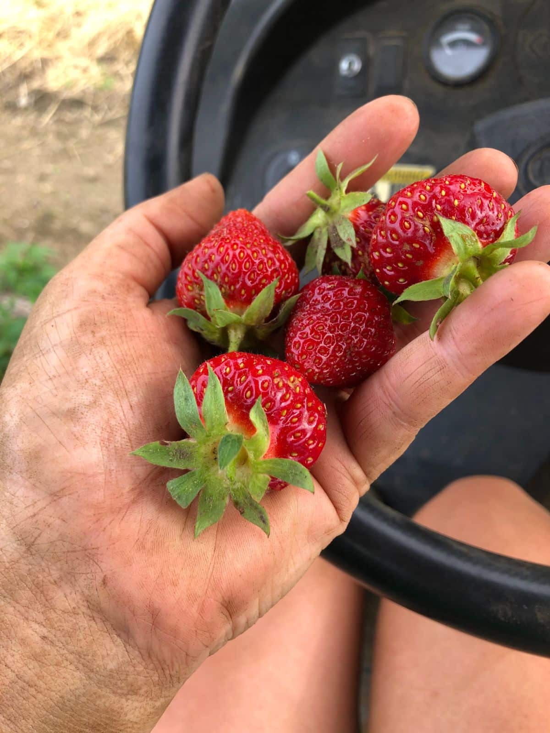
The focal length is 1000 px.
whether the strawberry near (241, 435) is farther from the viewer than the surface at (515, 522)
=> Nope
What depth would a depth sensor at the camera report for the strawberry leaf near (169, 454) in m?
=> 0.248
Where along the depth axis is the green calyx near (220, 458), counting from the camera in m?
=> 0.238
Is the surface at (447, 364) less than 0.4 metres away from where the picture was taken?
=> Yep
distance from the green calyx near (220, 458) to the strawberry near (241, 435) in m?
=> 0.007
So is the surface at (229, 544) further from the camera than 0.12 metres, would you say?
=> Yep
